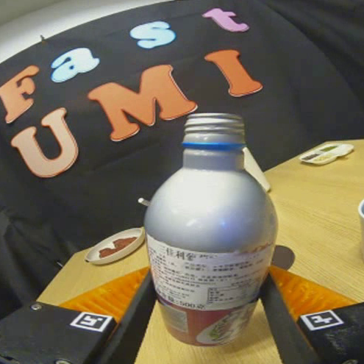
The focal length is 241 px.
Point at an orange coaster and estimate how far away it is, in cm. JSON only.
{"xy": [107, 294], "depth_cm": 10.1}
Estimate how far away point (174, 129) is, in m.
0.74
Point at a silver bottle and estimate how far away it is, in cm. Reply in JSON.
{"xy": [209, 228], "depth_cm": 8.9}
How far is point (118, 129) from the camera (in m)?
0.72
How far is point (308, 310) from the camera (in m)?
0.08
